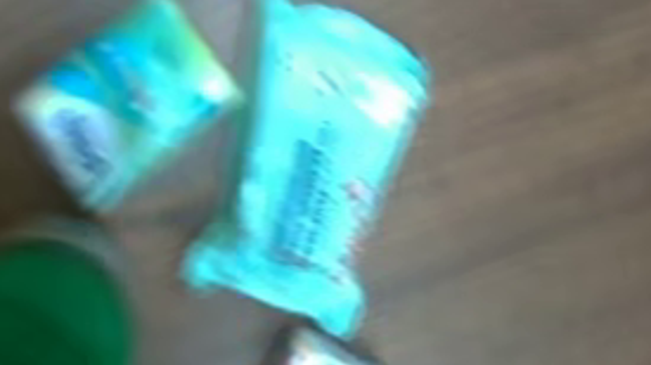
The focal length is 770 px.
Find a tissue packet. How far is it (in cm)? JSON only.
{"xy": [344, 81], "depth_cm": 30.0}
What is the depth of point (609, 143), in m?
0.344
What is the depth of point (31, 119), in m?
0.287
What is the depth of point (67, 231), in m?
0.303
